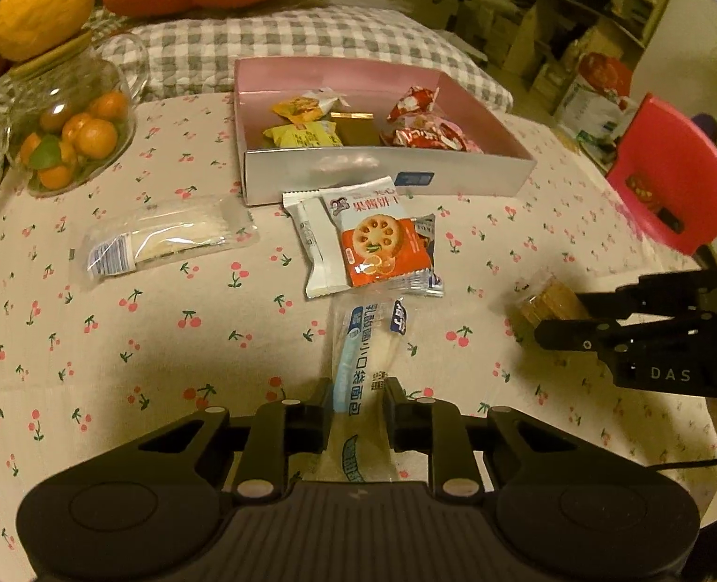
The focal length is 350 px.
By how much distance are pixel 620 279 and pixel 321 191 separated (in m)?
0.306

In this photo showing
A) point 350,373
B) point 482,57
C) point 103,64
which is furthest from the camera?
point 482,57

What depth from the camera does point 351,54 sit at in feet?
1.157

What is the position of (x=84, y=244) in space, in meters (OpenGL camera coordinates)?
(-0.174, 0.032, -0.170)

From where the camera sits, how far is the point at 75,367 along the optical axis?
0.482ft

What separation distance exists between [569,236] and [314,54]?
344 millimetres

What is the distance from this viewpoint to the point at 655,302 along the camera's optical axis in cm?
16.6

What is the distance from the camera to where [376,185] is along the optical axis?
0.223 m

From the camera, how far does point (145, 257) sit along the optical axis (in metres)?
0.185

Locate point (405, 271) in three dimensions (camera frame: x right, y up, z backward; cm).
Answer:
(2.8, 1.1, -20.4)

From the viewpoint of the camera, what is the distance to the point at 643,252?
335 mm

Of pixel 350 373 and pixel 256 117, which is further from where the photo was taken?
pixel 256 117

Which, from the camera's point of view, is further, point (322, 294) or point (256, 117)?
point (256, 117)

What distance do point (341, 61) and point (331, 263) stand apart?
0.911 ft

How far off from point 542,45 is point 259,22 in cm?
218.6

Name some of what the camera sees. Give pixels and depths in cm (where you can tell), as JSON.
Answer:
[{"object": "white sachet", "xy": [314, 250], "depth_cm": 20.5}, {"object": "orange biscuit packet", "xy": [381, 240], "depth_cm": 20.6}, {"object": "cherry-print tablecloth", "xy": [150, 343], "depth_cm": 16.8}, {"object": "clear flat packet", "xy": [168, 238]}, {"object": "brown wafer pack", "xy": [545, 299], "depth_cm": 19.2}]

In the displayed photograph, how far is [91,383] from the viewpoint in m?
0.146

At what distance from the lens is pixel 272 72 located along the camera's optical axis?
1.045 feet
